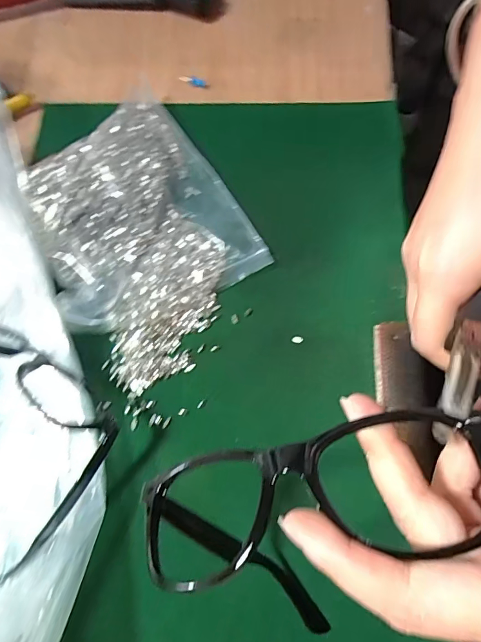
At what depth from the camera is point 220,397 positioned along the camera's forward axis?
282 mm

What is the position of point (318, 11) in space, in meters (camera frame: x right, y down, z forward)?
(0.074, -0.291, 0.393)

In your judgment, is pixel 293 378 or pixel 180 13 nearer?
pixel 293 378

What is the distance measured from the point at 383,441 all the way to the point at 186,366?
0.175 metres

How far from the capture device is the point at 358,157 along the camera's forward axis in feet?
1.118

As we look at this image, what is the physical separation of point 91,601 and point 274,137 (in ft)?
1.187

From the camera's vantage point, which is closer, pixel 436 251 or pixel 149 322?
pixel 436 251

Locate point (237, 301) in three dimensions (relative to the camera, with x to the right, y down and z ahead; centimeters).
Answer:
(-0.2, -1.4, 30.4)

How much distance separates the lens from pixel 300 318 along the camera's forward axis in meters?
0.298

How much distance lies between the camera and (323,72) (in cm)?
37.6

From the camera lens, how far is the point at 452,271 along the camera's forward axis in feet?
0.515

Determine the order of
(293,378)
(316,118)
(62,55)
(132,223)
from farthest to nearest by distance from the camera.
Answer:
(62,55)
(316,118)
(132,223)
(293,378)

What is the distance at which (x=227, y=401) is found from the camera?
0.280m

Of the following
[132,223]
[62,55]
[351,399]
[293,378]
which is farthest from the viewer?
[62,55]

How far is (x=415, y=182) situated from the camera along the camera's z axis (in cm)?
125.9

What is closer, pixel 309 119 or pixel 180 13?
pixel 309 119

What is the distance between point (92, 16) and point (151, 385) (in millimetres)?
372

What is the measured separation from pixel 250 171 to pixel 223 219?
2.04 inches

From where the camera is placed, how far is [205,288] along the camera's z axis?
309 mm

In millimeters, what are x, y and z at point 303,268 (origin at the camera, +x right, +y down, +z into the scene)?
(48, -40, 309)

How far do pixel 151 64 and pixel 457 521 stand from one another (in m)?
0.421

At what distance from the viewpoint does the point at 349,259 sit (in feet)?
1.009

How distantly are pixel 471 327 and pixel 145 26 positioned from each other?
0.411m
